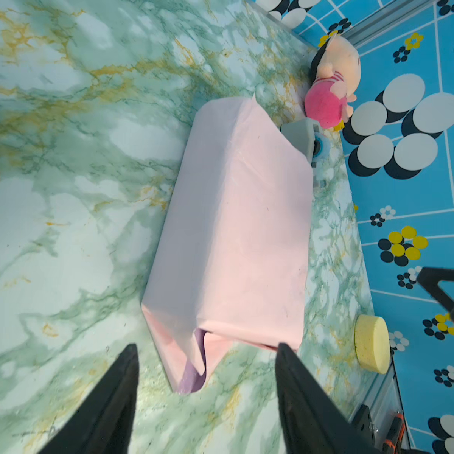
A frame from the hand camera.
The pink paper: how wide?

Maybe 158 millimeters.

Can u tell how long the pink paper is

It's about 258 millimeters long.

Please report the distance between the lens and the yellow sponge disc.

It's about 511 millimeters away.

